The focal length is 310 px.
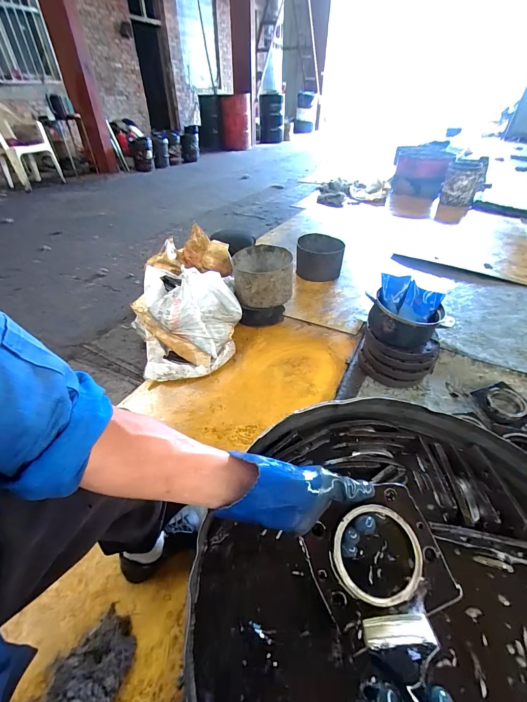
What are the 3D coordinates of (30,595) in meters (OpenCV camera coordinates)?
(-0.301, 0.316, 0.401)

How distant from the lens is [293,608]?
0.411 m

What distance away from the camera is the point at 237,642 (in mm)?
383

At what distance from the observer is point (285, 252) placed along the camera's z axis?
148.2 centimetres

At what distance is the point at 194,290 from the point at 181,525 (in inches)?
34.75

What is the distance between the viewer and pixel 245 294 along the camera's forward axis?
1.402 meters

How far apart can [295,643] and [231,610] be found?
0.088 m

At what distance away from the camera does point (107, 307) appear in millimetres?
1572

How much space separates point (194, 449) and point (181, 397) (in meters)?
0.808

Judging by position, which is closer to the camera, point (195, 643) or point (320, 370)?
point (195, 643)

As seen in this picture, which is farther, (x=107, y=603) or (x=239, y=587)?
(x=107, y=603)

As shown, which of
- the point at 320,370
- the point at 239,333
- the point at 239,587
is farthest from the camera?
the point at 239,333

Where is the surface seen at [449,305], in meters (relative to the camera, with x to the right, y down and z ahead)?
(0.974, -0.239, 1.622)

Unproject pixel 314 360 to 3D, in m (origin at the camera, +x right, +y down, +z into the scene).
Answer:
(0.219, 0.042, 1.325)

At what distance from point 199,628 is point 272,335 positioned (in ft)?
3.800

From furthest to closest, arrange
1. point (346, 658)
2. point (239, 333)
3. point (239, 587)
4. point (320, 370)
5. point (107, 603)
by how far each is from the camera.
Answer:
point (239, 333)
point (320, 370)
point (107, 603)
point (239, 587)
point (346, 658)

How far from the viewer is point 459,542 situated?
466mm

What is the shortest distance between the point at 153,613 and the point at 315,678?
19.17 inches

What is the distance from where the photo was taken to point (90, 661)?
60.1 centimetres

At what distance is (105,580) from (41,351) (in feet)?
2.323

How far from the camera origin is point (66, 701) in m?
0.545

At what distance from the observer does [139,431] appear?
36.6 centimetres
